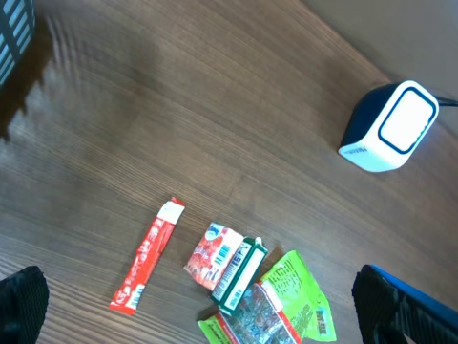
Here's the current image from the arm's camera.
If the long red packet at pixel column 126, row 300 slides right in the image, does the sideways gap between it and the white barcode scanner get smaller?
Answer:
Yes.
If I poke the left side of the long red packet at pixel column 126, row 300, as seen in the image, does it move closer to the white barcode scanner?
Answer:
Yes.
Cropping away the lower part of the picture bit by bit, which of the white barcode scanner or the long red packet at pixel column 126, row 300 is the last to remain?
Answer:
The white barcode scanner.
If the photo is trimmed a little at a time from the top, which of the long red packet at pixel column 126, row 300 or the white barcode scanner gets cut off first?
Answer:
The white barcode scanner.
